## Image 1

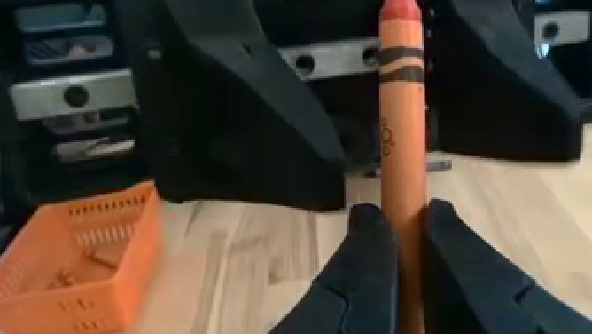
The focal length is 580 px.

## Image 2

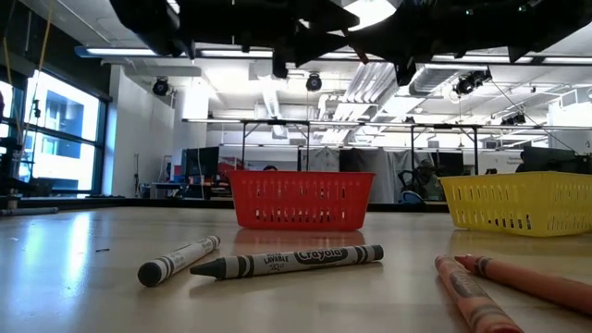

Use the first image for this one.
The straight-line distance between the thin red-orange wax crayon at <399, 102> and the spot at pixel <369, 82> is 0.075 metres.
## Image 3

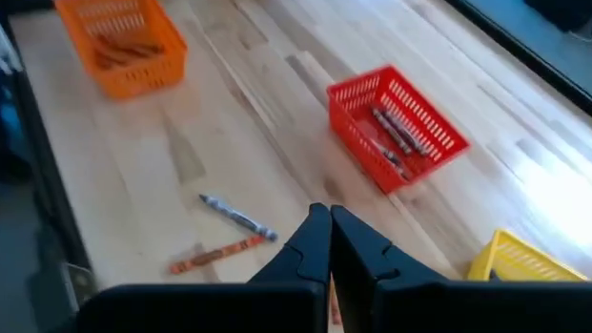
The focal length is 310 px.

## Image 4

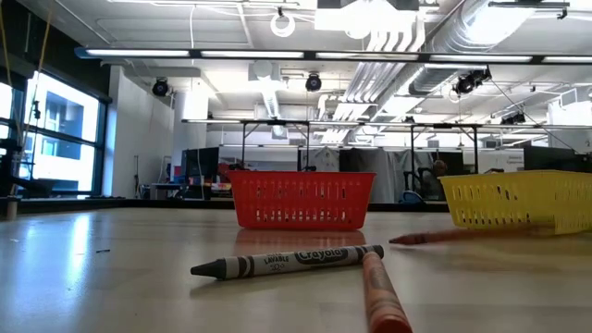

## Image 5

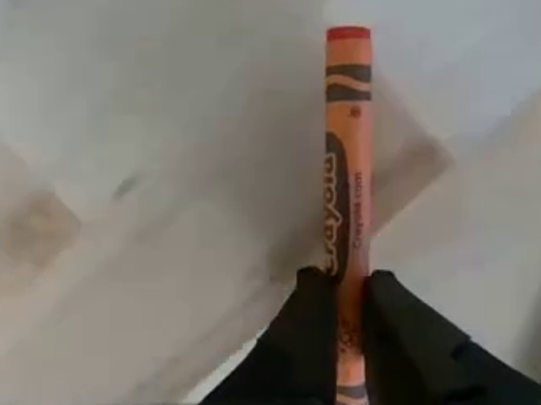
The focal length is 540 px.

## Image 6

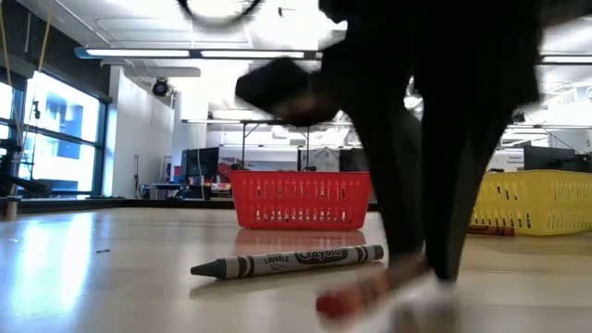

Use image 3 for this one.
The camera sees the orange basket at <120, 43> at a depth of 0.435 metres.
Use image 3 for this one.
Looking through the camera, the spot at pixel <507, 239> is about 0.302 metres away.
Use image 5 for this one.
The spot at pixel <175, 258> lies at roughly 0.122 metres from the camera.
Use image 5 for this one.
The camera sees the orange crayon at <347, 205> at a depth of 0.099 metres.
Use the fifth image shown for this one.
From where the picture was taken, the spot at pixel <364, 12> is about 0.110 metres away.
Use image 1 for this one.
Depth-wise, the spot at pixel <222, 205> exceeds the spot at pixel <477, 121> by 0.487 metres.
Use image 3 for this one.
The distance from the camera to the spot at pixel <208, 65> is 0.444 metres.
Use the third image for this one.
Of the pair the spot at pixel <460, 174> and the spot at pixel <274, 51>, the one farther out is the spot at pixel <274, 51>.
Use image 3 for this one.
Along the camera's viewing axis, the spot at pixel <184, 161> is 0.359 metres out.
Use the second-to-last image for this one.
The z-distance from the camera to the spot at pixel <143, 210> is 0.121 metres.
